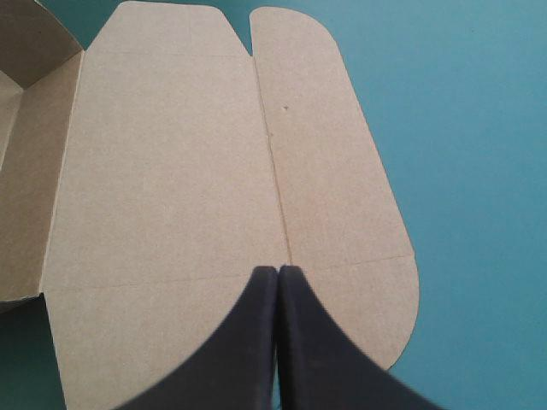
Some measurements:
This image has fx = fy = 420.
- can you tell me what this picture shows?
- an open brown cardboard box with its flap spread out over a teal surface, with a dark gripper pointing in from the bottom.
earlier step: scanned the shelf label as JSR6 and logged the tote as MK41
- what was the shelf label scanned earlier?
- JSR6
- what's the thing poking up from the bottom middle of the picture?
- the gripper's dark fingers
- How far is the lid seen at (172, 154) displaced sideways from the gripper fingers? A rough figure will do.
- For the lid seen at (172, 154): 0.10 m left.
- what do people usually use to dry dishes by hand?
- a tea towel
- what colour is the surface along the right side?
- teal
